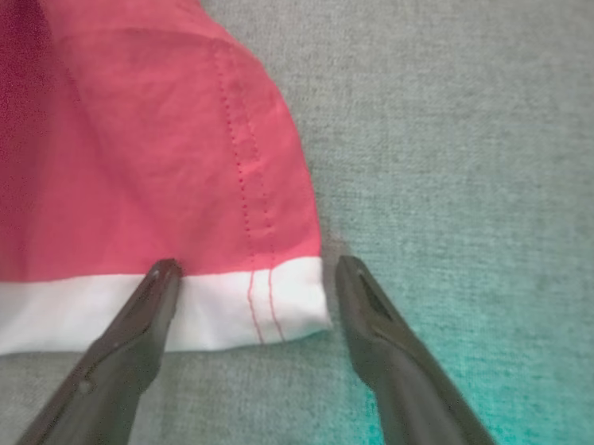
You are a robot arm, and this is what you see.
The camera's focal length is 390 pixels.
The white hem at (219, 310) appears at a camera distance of 3.6in.
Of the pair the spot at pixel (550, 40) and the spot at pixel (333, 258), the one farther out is the spot at pixel (550, 40).
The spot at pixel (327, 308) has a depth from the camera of 3.5in.
